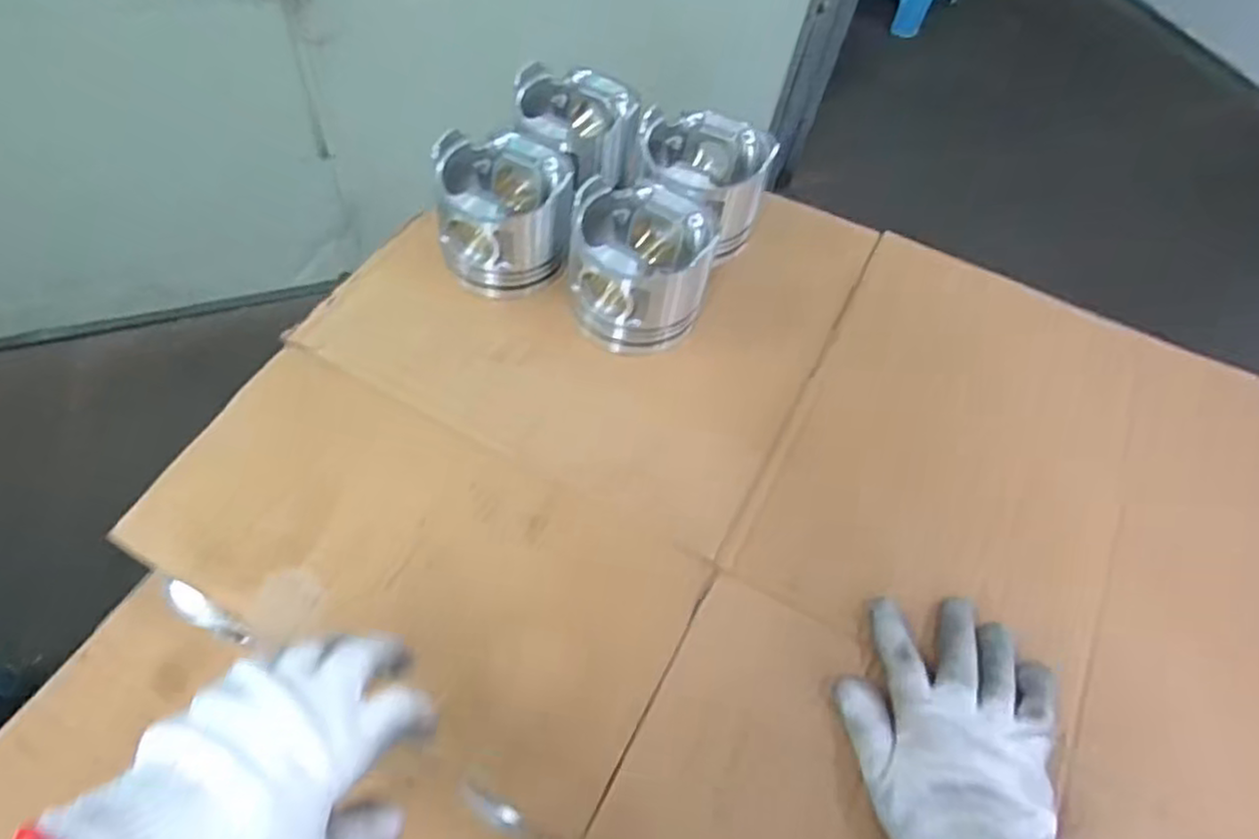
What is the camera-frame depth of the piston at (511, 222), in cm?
59.5
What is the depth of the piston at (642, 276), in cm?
56.7
